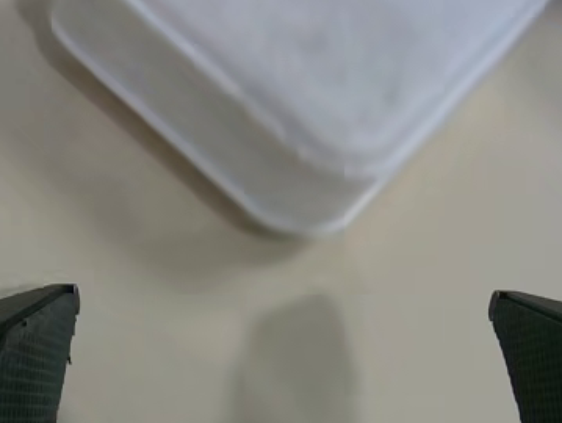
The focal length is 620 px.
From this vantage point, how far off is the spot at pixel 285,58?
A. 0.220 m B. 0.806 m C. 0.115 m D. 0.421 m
C
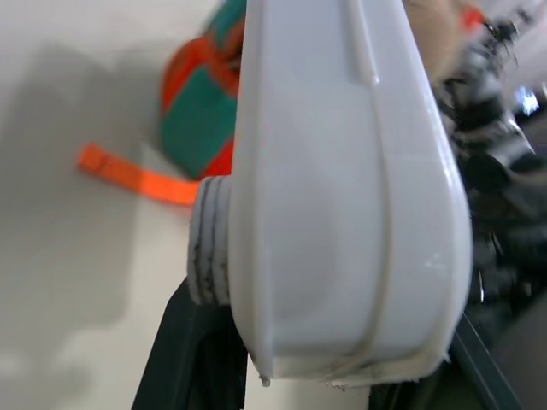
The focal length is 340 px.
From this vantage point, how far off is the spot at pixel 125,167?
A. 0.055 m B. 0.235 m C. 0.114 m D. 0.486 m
B
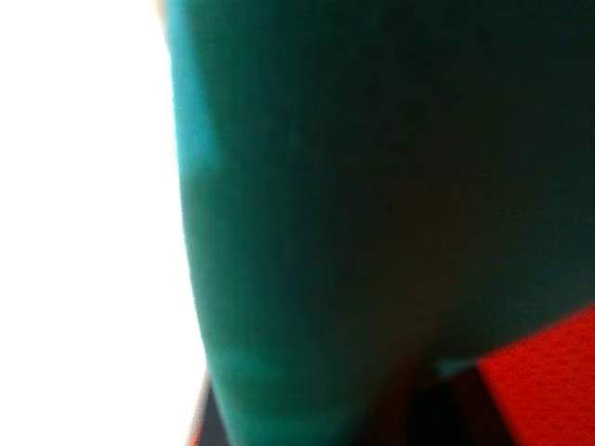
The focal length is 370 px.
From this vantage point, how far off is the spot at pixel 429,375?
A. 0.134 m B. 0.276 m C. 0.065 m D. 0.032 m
C
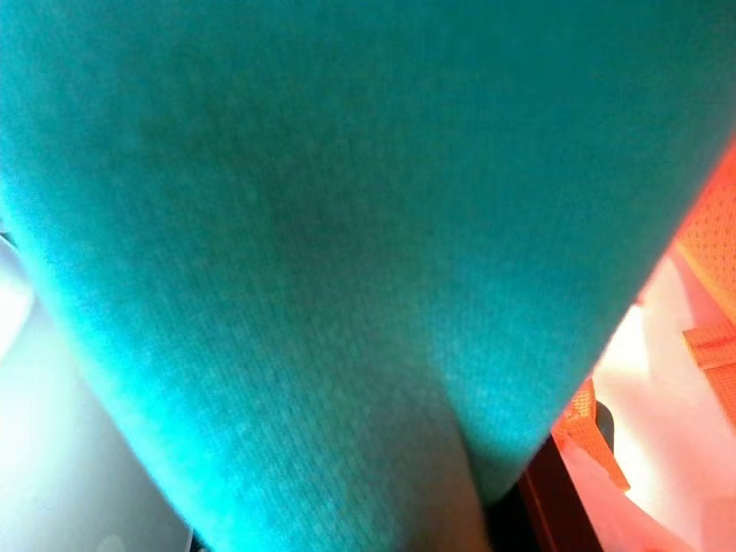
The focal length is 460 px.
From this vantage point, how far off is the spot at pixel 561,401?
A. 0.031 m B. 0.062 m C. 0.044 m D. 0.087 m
B
